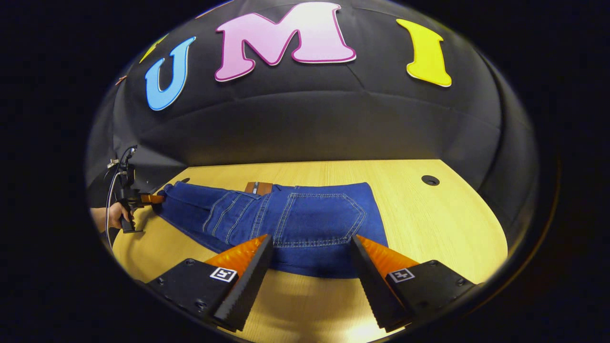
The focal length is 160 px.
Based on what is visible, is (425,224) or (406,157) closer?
(425,224)

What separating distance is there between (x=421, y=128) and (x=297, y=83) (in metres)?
0.404

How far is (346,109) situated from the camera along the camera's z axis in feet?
1.191

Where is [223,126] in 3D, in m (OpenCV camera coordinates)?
(-0.269, -0.178, 0.421)

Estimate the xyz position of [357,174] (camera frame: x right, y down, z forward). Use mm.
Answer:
(148, -4, 423)

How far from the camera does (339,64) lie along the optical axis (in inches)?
10.65

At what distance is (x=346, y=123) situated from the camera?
39.4 centimetres

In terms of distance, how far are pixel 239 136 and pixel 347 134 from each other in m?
0.340

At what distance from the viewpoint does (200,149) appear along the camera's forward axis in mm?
503

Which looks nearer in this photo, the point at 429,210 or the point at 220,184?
the point at 429,210

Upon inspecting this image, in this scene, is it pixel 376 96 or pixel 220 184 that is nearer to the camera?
pixel 376 96

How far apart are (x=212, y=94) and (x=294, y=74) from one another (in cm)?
25.0

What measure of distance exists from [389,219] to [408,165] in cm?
28.0

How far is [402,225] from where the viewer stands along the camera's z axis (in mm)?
234

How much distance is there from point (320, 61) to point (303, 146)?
11.52 inches

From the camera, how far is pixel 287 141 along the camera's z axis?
18.04 inches

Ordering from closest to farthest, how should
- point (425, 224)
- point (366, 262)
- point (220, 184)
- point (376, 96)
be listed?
point (366, 262) < point (425, 224) < point (376, 96) < point (220, 184)

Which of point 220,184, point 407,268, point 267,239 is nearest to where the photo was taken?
point 407,268

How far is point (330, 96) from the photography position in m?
0.340

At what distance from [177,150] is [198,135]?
0.698ft

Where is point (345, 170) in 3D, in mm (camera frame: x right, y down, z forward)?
(118, -15, 448)

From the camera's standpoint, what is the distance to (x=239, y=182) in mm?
445

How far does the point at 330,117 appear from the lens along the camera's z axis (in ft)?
1.266
